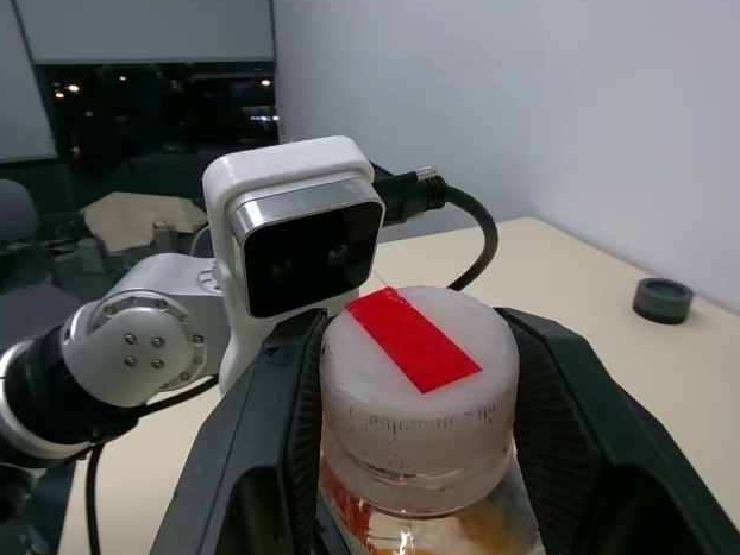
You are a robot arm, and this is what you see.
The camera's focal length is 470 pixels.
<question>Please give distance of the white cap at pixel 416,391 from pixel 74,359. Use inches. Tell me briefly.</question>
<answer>Close to 7.5 inches.</answer>
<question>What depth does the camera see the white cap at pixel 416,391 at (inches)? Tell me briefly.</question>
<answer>Estimated at 3.2 inches.</answer>
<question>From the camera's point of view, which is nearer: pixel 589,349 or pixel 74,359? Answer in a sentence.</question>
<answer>Pixel 589,349 is closer to the camera.</answer>
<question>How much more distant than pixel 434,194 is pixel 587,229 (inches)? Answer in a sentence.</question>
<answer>My estimate is 23.5 inches.</answer>
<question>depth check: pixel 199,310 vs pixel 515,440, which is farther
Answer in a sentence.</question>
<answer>Pixel 199,310 is more distant.</answer>
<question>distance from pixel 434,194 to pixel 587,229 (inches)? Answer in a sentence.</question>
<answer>It comes to 26.8 inches.</answer>
